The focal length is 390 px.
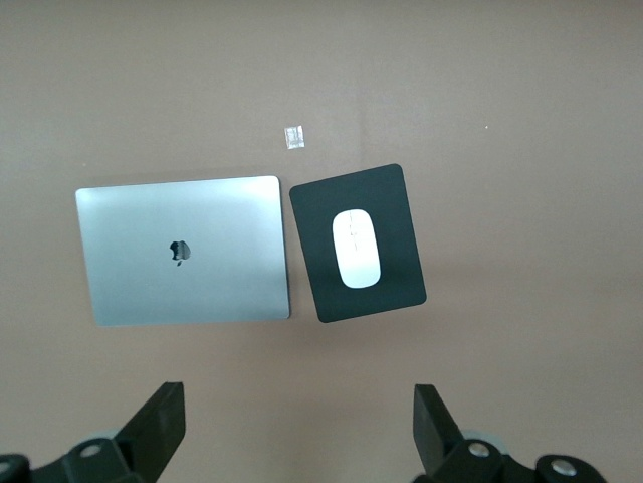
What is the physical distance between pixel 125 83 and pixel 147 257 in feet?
0.817

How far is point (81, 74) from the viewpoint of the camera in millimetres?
548

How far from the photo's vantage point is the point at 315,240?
1.859 ft

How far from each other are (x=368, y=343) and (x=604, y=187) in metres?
0.396

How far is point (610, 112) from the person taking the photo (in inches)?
20.27

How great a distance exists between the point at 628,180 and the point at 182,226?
0.625 metres

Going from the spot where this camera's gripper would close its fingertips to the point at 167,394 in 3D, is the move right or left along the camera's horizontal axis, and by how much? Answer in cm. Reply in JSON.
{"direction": "left", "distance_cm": 4.6}

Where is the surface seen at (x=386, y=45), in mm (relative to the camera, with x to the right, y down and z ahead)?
(83, -267, 518)

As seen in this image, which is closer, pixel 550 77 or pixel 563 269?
pixel 550 77

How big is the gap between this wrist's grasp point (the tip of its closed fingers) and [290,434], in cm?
51.4

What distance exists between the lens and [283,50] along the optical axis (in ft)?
1.729

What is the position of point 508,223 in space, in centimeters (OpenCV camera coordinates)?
(26.0, -3.1, 54.7)

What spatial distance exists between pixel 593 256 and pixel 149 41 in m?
0.691

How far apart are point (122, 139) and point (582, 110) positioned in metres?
0.640

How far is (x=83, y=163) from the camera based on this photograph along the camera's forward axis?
1.864 feet

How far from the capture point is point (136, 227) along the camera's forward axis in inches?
22.30

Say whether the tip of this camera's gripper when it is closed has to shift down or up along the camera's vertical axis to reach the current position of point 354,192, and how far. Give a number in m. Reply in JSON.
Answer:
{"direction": "up", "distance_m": 0.137}

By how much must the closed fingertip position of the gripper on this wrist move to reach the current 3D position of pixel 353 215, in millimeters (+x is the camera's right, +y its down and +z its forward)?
(51, -105, 393)

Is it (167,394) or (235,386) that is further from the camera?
(235,386)

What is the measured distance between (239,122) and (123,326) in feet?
1.188

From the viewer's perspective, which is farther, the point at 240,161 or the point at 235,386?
the point at 235,386

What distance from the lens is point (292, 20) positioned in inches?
20.47

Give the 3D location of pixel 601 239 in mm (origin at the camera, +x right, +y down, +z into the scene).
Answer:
(388, -8, 542)

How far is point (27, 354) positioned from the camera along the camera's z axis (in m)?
0.622

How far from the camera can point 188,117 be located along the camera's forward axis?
1.801 feet
